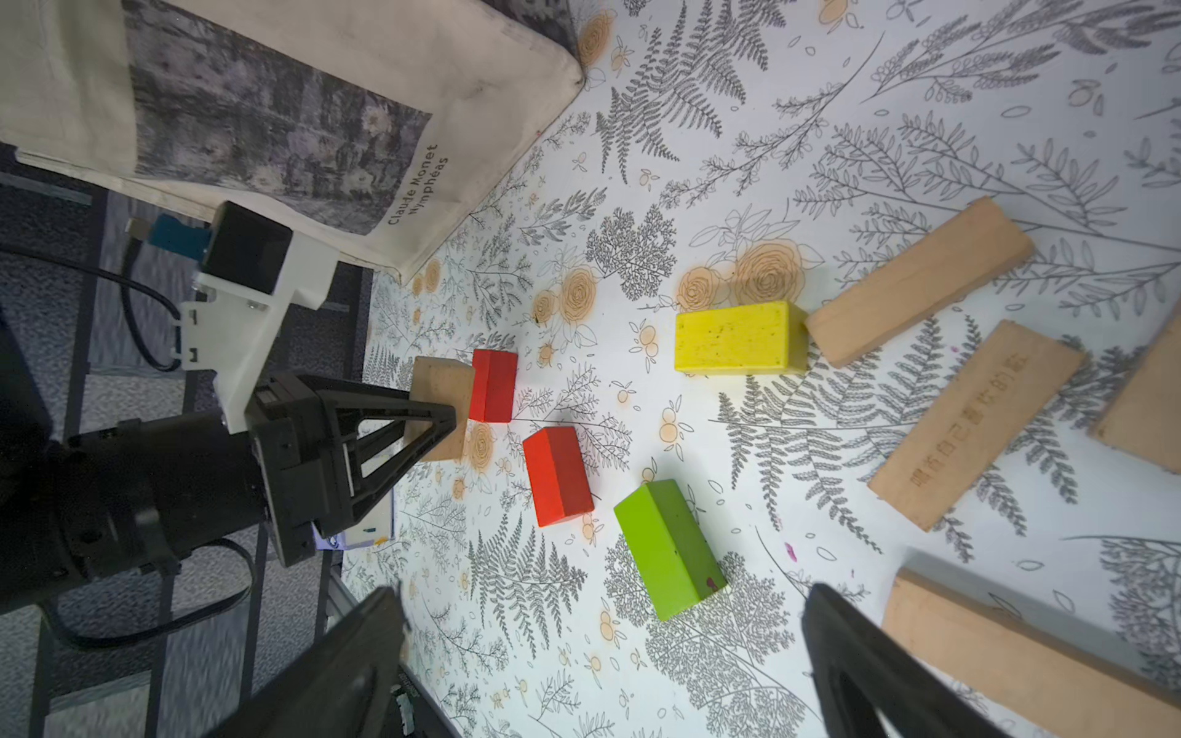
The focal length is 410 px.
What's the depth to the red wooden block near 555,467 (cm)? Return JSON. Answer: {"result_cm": 28.7}
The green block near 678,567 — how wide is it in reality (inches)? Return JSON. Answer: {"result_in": 1.5}
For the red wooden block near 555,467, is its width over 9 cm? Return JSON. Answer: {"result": false}
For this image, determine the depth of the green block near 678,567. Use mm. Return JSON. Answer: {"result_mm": 212}
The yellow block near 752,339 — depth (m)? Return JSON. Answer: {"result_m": 0.196}
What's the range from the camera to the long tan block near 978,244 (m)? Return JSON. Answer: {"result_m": 0.157}
